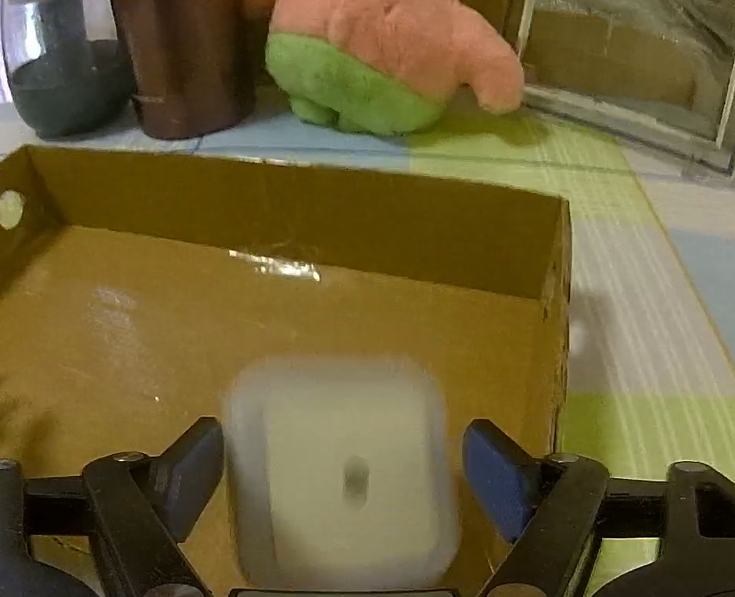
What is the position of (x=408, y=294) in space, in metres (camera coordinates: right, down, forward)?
(0.021, -0.002, 0.304)

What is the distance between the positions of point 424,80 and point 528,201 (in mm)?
175

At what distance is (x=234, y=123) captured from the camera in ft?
1.55

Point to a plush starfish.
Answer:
(385, 8)

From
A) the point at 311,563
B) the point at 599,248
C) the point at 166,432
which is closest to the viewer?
the point at 311,563

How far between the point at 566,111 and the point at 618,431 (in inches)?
12.05

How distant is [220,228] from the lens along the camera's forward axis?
0.33m

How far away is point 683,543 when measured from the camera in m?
0.06

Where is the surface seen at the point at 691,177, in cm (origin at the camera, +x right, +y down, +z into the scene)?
(25.5, -9.3, 40.2)

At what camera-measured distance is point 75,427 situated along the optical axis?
238 mm

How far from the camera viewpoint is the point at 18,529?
0.210 feet

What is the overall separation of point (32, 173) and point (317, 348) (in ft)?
0.77

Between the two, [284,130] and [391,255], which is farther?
[284,130]

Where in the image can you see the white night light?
[342,480]

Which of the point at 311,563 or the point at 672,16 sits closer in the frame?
the point at 311,563

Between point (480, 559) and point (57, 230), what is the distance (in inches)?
13.11

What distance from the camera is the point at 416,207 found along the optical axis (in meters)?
0.28

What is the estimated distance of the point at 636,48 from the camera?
401 millimetres

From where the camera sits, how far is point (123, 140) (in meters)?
0.47
